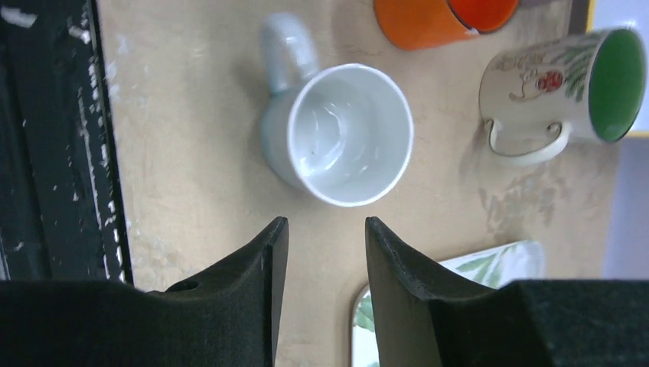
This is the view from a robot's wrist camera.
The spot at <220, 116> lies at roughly 0.251 m from the camera.
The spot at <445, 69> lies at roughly 0.343 m from the camera.
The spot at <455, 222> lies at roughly 0.386 m from the camera.
